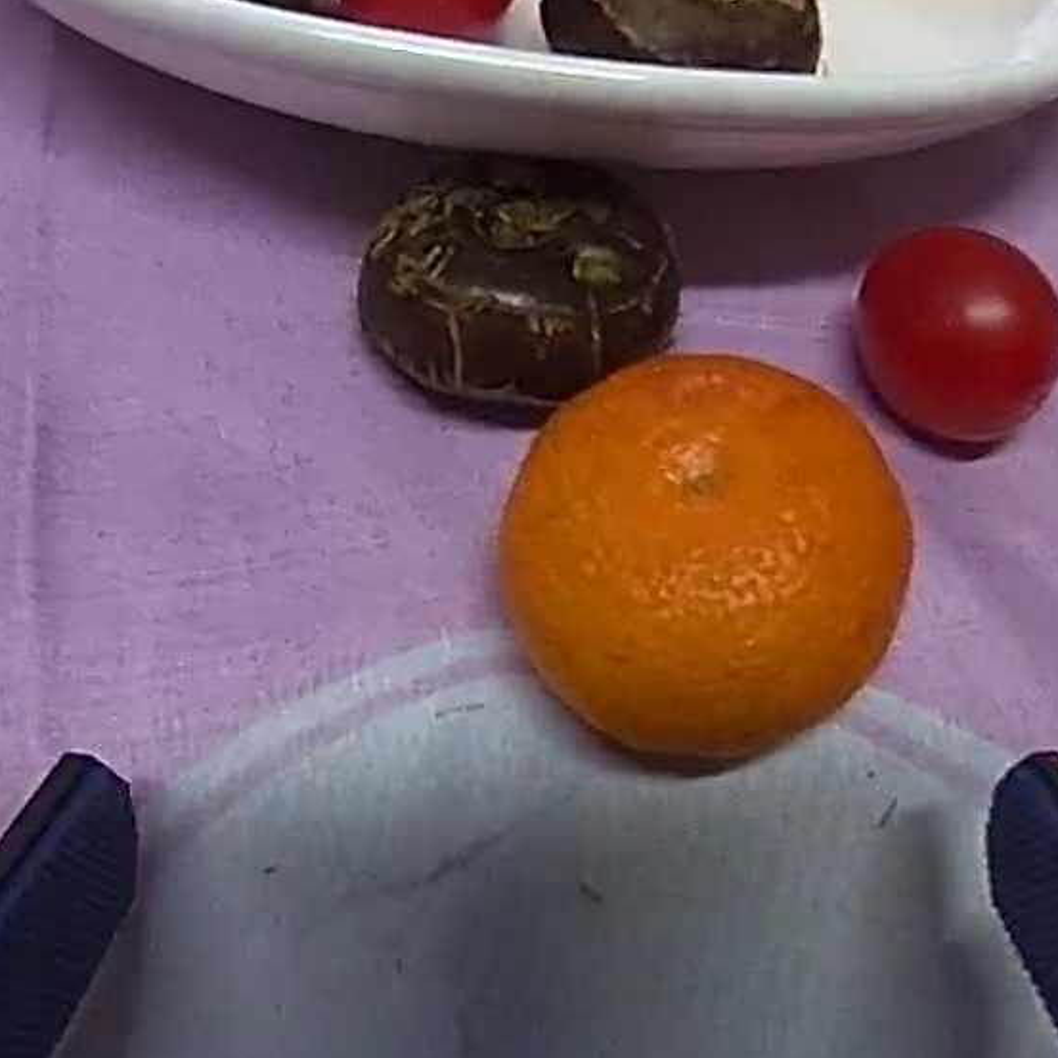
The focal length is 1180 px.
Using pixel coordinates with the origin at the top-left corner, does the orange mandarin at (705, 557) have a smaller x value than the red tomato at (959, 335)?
yes
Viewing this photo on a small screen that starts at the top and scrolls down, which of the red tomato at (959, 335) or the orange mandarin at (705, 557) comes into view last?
the orange mandarin
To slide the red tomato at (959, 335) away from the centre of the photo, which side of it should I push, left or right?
left
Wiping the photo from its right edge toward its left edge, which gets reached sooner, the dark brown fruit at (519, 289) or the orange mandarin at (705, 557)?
the orange mandarin
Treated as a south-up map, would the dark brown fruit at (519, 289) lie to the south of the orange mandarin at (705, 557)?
yes
